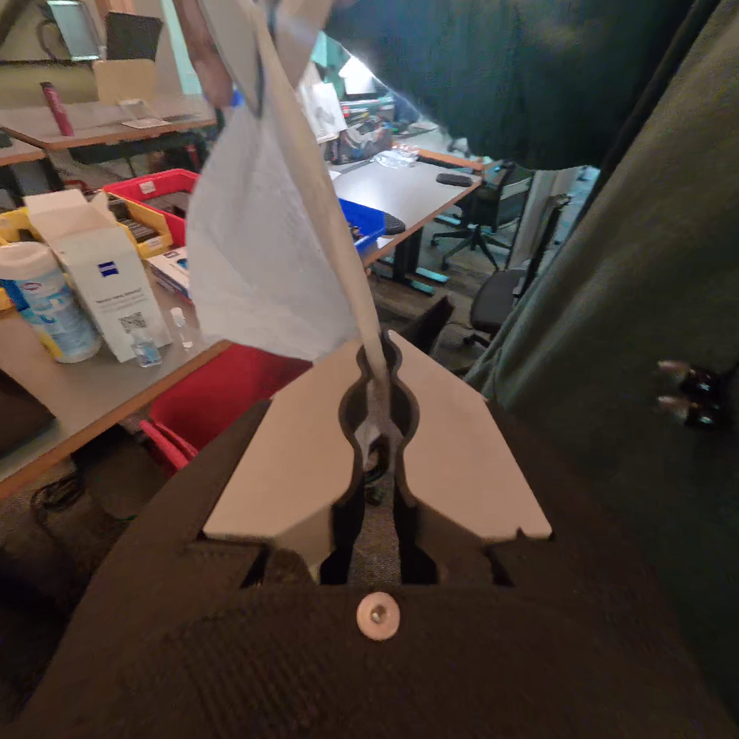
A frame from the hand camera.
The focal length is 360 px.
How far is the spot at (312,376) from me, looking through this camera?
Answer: 10.6 centimetres
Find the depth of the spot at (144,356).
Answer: 71.9 centimetres
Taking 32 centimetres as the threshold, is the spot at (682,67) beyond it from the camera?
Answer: no
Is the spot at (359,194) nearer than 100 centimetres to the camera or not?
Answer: no
